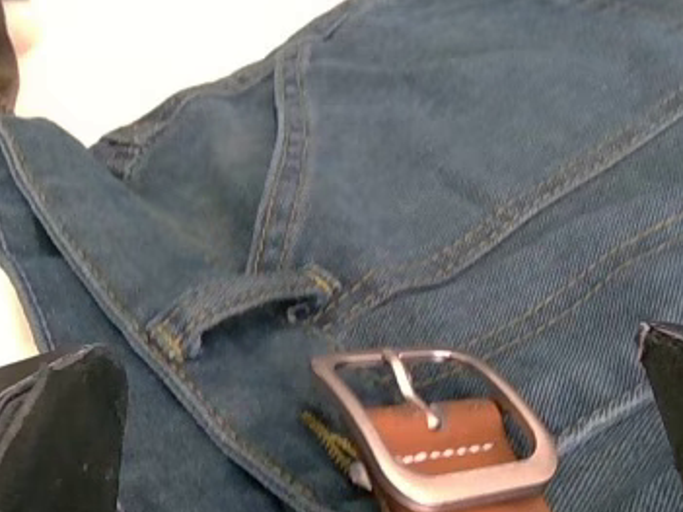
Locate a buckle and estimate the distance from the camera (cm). (434, 433), 14.8 centimetres
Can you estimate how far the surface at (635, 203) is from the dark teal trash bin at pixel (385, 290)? I can't find the dark teal trash bin in this picture.
